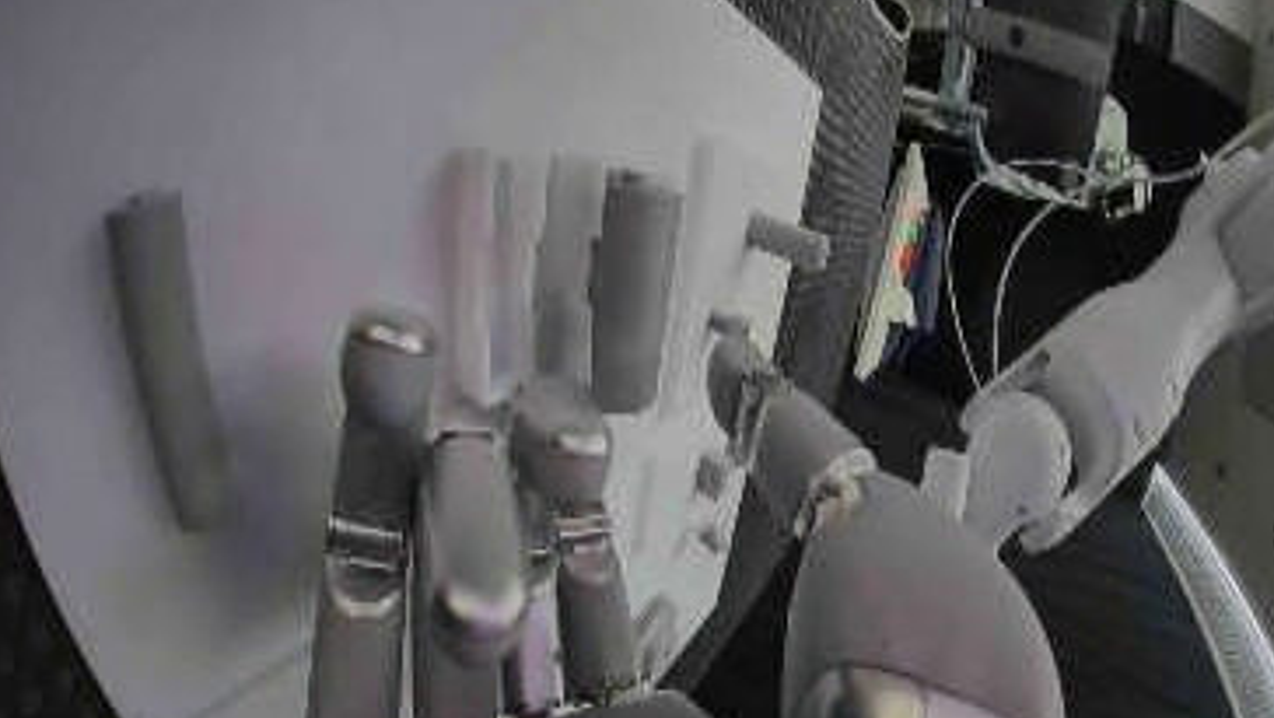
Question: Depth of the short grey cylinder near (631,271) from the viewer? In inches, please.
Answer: Roughly 5.3 inches.

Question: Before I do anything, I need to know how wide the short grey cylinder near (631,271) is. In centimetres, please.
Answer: Roughly 2.4 centimetres.

